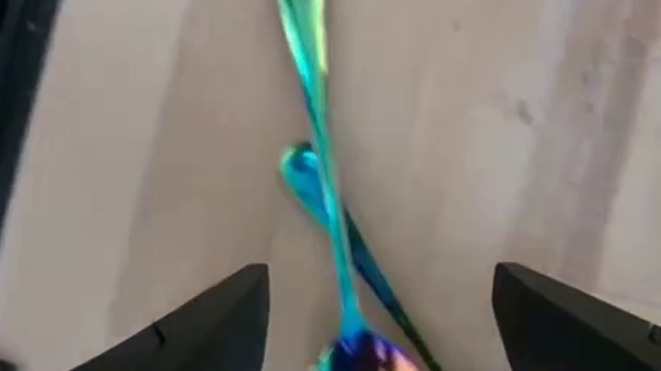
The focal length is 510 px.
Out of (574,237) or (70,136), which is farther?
(70,136)

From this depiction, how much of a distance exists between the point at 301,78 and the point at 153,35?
0.051m

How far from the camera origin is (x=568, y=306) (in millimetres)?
80

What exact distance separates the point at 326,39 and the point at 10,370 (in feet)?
0.485

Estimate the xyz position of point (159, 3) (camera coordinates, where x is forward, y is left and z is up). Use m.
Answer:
(0.162, 0.055, 0.058)

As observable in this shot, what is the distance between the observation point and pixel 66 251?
0.162 metres

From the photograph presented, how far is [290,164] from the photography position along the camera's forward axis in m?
0.153

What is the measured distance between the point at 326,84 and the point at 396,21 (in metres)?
0.029

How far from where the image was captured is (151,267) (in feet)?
0.519

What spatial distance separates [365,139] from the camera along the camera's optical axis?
0.152 meters

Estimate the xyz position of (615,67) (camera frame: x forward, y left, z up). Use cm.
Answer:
(14.5, -8.2, 3.4)

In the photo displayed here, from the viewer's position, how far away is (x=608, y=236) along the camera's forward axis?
14.2 centimetres

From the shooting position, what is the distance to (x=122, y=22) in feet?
0.535

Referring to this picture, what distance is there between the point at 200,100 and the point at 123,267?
0.058m

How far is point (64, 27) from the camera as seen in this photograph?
0.165 m

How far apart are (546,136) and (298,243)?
0.079 metres

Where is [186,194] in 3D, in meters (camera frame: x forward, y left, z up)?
(0.158, 0.045, -0.003)

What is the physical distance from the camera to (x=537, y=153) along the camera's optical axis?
0.146m

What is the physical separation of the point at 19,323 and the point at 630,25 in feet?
0.689

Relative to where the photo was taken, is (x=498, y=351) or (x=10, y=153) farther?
(x=10, y=153)
